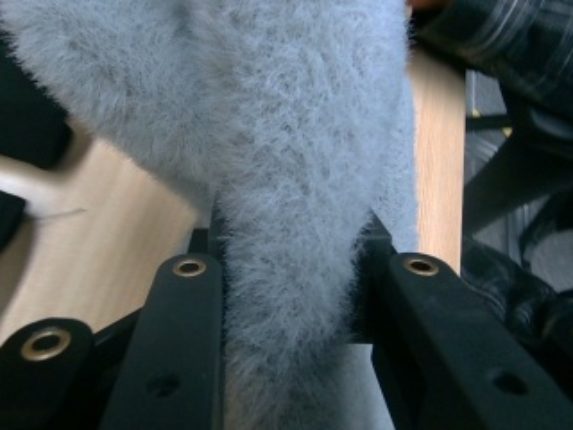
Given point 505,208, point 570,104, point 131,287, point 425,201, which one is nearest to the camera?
point 131,287

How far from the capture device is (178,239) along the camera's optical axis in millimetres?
190

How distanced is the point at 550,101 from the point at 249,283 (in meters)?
0.32

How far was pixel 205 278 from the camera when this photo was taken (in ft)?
0.24

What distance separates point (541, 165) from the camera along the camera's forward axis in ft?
1.23

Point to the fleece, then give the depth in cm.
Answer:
[298,223], 8.3 cm

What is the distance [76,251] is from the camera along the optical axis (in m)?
0.17

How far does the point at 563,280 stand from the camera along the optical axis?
1327 millimetres

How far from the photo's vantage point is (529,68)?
295mm

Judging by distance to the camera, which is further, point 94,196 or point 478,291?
point 478,291

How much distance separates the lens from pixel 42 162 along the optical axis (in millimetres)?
167

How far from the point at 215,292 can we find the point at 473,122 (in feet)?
4.02

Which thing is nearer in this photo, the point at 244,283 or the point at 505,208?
the point at 244,283

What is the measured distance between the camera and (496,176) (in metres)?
0.42

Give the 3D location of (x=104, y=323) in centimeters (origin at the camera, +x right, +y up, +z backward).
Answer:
(-7.9, -4.7, -16.3)

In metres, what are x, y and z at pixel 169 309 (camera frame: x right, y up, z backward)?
(-0.020, -0.016, -0.064)

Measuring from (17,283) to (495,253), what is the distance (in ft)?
1.32
